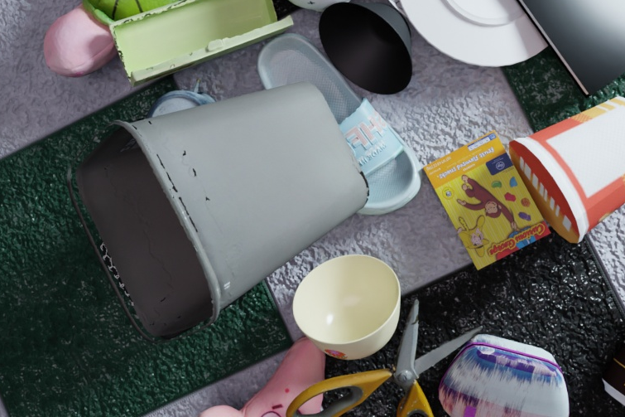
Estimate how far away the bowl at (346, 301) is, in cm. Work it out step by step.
Edges: (292, 307), (400, 307)
Physical size ≈ 11.8 cm
Apparent size = 400 − 292 = 108 px
Focal length ≈ 760 px
Distance from the camera = focal length × physical size / apparent size = 760 × 11.8 / 108 = 83.0 cm
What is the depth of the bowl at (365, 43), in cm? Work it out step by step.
Edges: (319, 37), (410, 37)
Physical size ≈ 10.3 cm
Apparent size = 410 − 319 = 91 px
Distance from the camera = focal length × physical size / apparent size = 760 × 10.3 / 91 = 86.0 cm
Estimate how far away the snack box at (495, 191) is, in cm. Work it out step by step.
Edges: (460, 146), (516, 250)
Physical size ≈ 13.1 cm
Apparent size = √((516 − 460)² + (250 − 146)²) = 118 px
Distance from the camera = focal length × physical size / apparent size = 760 × 13.1 / 118 = 84.4 cm
